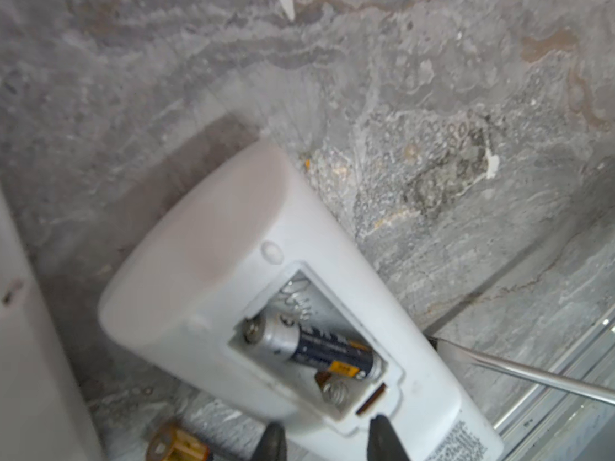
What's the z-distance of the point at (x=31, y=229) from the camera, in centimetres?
Looks like 7.4 cm.

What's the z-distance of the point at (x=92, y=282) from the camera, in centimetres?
Looks like 8.1 cm.

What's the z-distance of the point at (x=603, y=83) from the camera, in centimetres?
Looks like 14.0 cm.

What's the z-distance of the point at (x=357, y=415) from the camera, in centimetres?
Looks like 10.6 cm.

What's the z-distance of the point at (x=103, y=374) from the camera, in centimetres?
Looks like 8.9 cm.

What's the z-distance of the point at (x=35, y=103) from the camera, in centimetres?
Looks like 6.8 cm.

